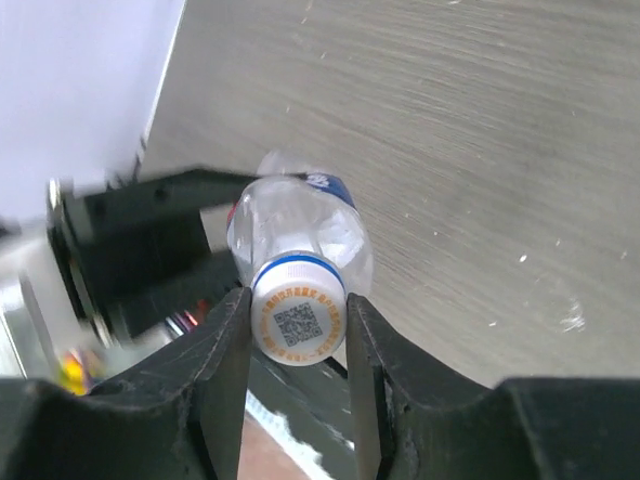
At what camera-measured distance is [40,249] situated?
0.670ft

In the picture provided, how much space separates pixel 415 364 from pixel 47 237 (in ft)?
0.62

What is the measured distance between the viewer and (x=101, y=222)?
0.21 m

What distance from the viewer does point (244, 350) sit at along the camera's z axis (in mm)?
127

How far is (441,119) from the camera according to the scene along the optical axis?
0.44 m

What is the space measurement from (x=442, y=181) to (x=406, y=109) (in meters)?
0.08

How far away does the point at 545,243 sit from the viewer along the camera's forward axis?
38.1 cm

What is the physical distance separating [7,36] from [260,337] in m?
0.69

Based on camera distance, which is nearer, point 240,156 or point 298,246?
point 298,246

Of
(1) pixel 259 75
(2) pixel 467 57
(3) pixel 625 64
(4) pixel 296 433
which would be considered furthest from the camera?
(1) pixel 259 75

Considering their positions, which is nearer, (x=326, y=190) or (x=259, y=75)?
(x=326, y=190)

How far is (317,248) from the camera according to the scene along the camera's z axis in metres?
0.17

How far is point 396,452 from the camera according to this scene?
0.06m

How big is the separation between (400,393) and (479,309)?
368mm

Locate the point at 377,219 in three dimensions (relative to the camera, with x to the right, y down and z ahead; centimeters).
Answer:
(5.8, -2.1, 47.8)

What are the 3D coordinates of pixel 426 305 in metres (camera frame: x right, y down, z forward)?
(0.100, 0.062, 0.444)

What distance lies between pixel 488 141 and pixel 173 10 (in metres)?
0.54

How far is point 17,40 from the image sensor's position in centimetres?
62.3

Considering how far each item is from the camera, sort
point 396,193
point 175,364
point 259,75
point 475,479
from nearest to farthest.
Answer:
point 475,479, point 175,364, point 396,193, point 259,75

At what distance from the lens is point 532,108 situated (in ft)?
1.28

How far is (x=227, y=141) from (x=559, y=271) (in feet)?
1.41

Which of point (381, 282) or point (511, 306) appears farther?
point (381, 282)

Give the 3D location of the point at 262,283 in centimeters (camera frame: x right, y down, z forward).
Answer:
(-1.7, 1.3, 14.2)
